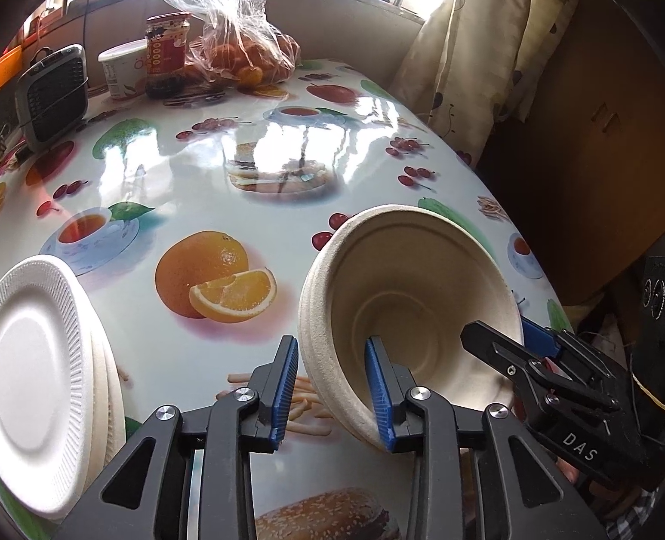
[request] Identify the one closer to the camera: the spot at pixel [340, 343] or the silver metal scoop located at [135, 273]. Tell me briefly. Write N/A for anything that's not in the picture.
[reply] N/A
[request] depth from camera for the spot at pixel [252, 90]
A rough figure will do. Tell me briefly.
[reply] Estimated at 32 cm.
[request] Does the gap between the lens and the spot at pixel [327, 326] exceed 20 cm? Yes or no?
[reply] no
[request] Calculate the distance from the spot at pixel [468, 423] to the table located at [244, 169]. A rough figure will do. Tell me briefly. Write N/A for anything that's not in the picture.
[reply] Best guess: 24 cm.
